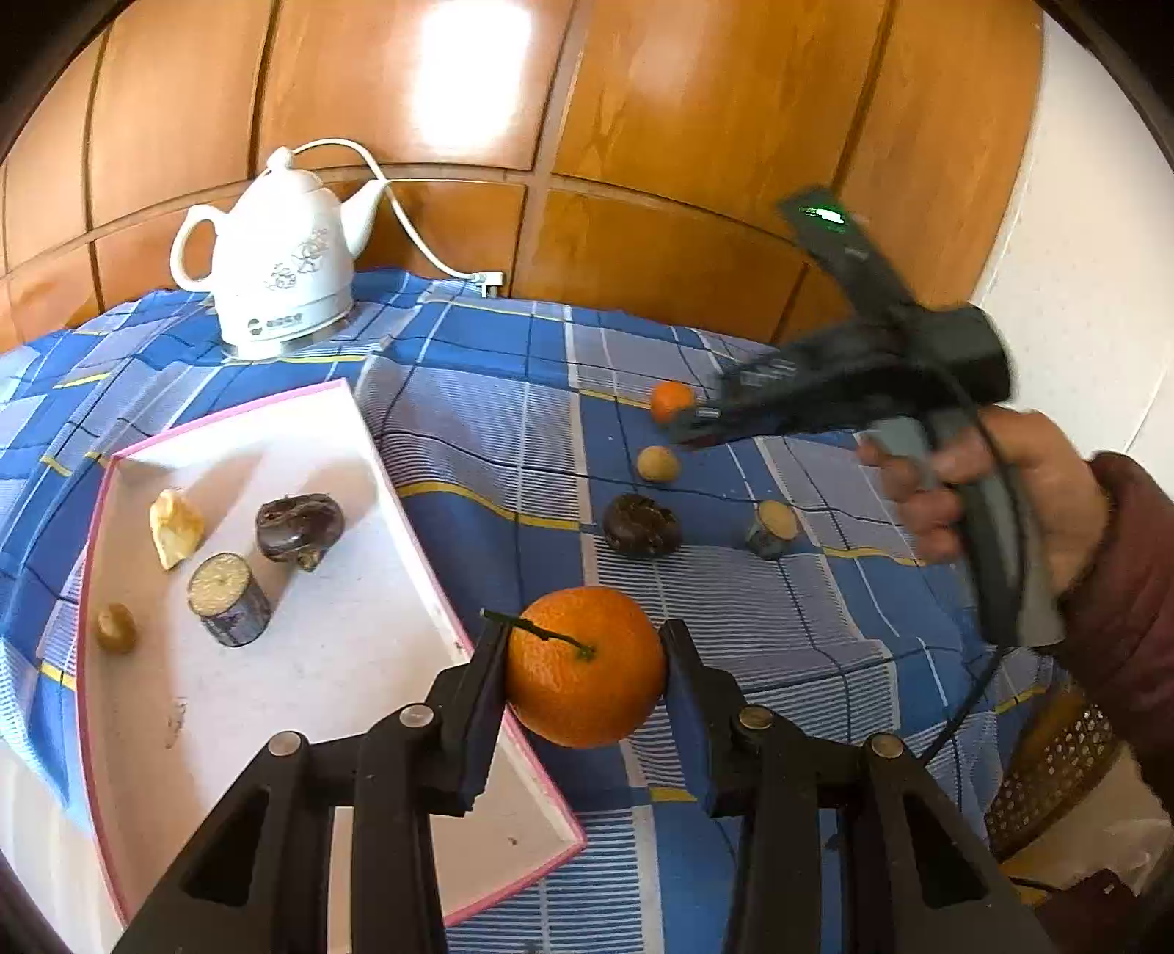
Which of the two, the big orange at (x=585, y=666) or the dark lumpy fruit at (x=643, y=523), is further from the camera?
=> the dark lumpy fruit
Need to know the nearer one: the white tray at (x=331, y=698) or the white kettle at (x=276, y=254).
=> the white tray
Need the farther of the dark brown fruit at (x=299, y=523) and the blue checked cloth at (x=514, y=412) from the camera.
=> the blue checked cloth
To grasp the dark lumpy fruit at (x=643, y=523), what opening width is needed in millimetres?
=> 46 mm
